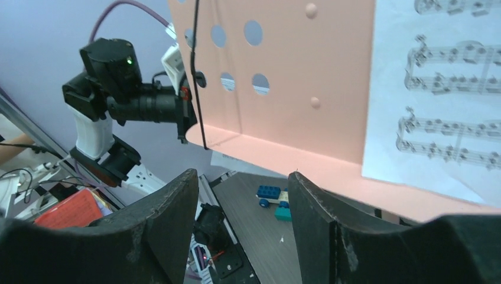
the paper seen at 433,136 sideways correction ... Right 11 cm
